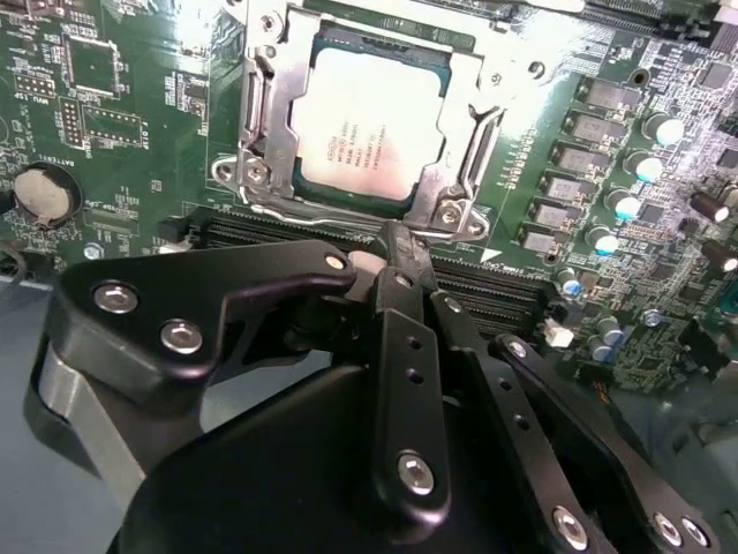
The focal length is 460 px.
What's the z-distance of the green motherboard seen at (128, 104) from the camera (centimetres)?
15.6
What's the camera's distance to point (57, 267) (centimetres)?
19.4
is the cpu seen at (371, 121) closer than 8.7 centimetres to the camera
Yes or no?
No.
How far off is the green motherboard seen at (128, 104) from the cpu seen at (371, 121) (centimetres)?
8.5
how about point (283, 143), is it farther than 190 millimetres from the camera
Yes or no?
No.
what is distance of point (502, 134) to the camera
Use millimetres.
153
